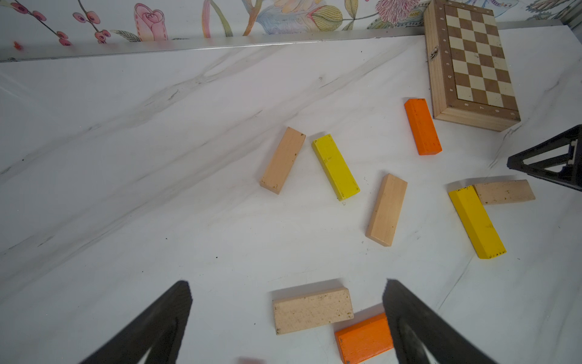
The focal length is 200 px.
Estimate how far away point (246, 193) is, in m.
0.274
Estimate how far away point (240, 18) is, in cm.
35.7
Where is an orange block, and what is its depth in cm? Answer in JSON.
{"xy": [417, 108], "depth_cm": 32.6}
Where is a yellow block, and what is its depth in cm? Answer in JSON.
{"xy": [482, 233], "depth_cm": 27.1}
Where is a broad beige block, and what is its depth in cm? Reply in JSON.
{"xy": [320, 308], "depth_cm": 22.8}
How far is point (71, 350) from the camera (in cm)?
20.8
